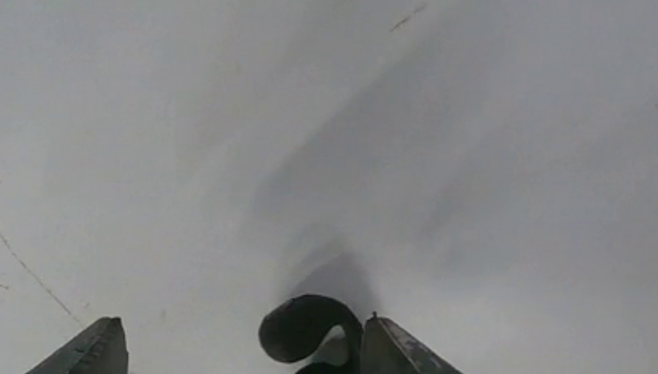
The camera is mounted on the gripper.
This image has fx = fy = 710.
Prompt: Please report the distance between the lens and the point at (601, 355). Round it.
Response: Measured from the camera, the point at (601, 355) is 16 cm away.

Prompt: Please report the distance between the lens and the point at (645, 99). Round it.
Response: Measured from the camera, the point at (645, 99) is 16 cm away.

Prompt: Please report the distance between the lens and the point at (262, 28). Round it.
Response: Measured from the camera, the point at (262, 28) is 17 cm away.

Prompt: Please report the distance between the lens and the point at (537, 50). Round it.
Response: Measured from the camera, the point at (537, 50) is 16 cm away.

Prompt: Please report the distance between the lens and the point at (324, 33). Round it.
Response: Measured from the camera, the point at (324, 33) is 17 cm away.

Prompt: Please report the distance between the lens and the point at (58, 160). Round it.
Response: Measured from the camera, the point at (58, 160) is 18 cm away.

